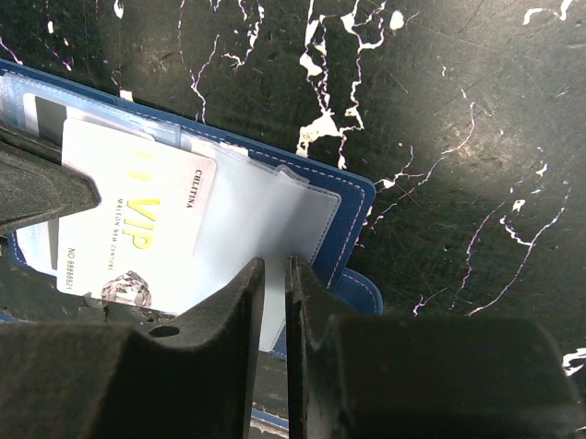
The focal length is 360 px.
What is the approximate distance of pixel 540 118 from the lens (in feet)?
0.358

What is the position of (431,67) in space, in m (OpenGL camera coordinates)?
(0.042, 0.046, -0.109)

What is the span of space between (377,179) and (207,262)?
0.264 ft

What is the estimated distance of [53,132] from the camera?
140 millimetres

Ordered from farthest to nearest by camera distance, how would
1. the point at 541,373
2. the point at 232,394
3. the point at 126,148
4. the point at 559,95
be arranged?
the point at 126,148 → the point at 559,95 → the point at 232,394 → the point at 541,373

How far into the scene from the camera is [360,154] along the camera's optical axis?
0.127 meters

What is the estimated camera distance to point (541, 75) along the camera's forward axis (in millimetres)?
104

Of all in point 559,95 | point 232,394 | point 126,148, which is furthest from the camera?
point 126,148

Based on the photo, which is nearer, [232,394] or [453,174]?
[232,394]

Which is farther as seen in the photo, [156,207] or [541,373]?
[156,207]

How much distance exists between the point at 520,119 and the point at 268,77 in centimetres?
8.1

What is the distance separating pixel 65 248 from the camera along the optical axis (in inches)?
6.14

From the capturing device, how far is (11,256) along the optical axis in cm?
20.5

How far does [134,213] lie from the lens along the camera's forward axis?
148 millimetres

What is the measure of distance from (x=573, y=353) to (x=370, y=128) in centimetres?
12.8

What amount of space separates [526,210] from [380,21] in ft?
0.261

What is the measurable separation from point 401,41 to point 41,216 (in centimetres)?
13.7

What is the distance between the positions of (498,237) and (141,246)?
0.142 metres

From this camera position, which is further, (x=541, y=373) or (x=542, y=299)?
(x=542, y=299)

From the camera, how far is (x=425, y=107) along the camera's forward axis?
11.5cm

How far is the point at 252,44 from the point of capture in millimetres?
118

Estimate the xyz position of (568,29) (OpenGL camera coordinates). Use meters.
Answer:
(0.075, 0.051, -0.098)

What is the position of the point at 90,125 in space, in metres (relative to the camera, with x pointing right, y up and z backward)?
(-0.073, 0.034, -0.130)
